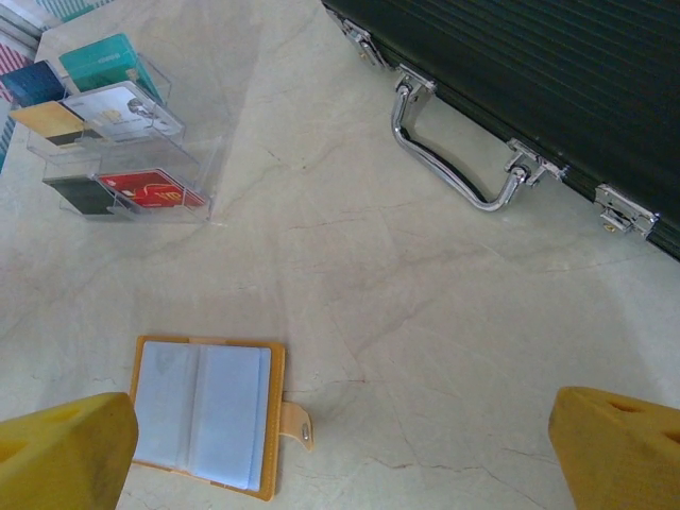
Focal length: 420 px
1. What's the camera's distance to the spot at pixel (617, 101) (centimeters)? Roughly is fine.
About 17 cm
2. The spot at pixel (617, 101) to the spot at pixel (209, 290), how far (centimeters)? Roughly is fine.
About 30 cm
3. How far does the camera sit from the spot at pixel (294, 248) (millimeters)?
About 320 mm
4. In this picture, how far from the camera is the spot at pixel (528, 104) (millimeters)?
About 194 mm
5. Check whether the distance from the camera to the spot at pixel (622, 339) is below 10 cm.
Nope
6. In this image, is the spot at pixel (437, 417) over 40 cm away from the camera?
Nope
